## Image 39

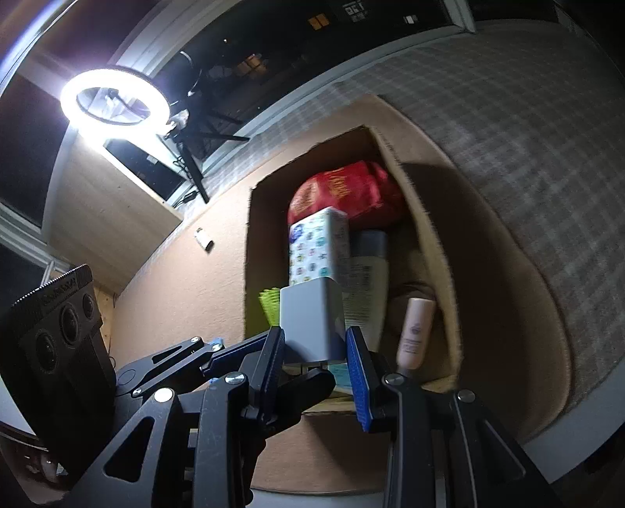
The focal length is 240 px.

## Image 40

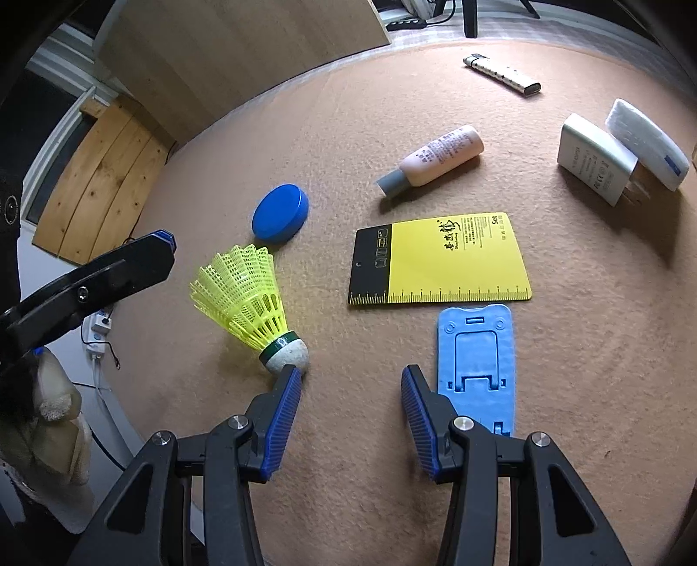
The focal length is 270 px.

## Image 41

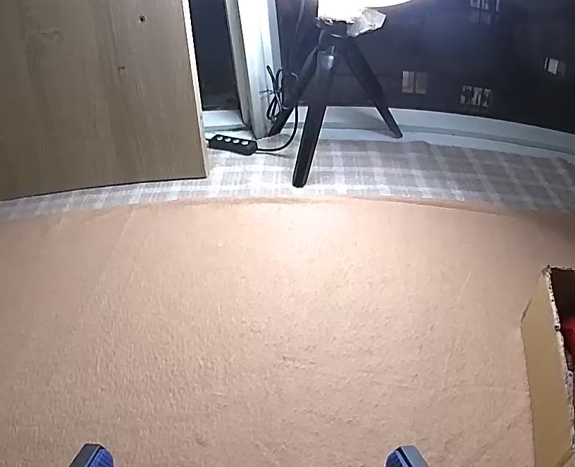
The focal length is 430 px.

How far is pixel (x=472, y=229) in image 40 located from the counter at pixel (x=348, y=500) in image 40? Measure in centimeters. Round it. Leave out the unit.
16
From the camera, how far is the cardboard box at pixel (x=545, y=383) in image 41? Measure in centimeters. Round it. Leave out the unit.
25
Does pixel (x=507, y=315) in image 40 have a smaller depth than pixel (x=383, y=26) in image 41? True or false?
true
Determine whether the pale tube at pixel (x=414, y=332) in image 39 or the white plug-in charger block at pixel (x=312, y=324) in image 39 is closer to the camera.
white plug-in charger block
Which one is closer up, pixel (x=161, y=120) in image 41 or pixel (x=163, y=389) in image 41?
pixel (x=163, y=389) in image 41
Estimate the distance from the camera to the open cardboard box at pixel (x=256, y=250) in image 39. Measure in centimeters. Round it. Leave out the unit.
26
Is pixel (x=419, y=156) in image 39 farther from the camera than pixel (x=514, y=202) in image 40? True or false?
true
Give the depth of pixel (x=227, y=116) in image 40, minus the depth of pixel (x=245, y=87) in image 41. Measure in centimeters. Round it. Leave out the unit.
-18
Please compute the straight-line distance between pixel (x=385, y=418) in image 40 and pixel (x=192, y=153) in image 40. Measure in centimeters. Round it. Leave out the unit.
57
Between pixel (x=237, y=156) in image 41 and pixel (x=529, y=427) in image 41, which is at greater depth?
pixel (x=237, y=156) in image 41
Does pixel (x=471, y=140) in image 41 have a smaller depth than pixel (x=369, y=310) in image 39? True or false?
false
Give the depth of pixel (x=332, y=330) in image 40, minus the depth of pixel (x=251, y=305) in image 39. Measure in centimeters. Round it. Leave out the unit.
-7
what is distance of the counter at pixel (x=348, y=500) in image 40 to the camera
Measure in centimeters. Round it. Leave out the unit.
12
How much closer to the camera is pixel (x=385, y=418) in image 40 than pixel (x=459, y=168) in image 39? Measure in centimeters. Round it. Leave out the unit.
9
